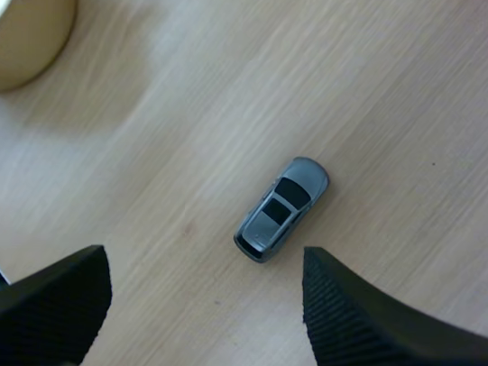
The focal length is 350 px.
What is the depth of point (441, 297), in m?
0.186
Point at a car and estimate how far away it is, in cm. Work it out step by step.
Location: (281, 207)
Edges: (245, 254), (317, 163)
Apparent span = sqrt((317 - 245)**2 + (254 - 163)**2) = 116 px
Actual span ~ 6.7 cm
Distance from the camera = focal length * actual span / apparent span = 350 * 6.7 / 116 = 20.2 cm
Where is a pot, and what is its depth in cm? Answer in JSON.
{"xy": [10, 18], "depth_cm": 22.5}
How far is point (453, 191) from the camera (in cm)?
19.4
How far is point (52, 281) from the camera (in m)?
0.084
